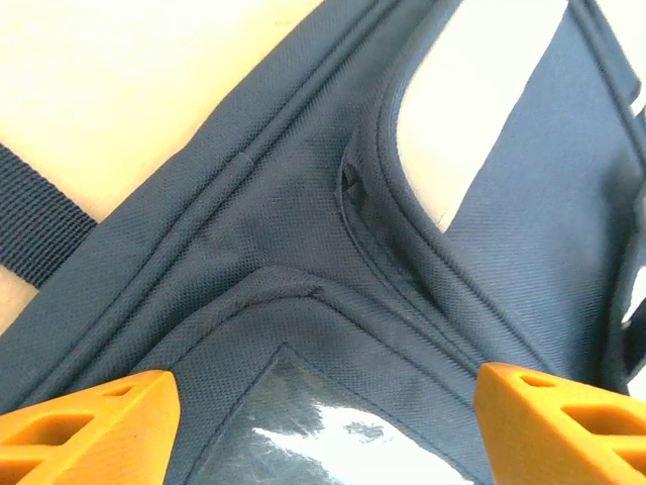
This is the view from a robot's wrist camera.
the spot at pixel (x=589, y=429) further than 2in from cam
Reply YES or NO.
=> YES.
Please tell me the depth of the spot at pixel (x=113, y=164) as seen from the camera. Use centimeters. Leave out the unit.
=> 12.6
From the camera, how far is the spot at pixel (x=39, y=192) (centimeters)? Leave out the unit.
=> 11.5
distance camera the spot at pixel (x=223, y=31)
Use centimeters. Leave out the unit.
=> 14.6
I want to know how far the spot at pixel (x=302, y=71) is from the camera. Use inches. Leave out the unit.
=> 5.4
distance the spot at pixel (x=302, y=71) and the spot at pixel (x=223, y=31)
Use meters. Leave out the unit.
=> 0.037
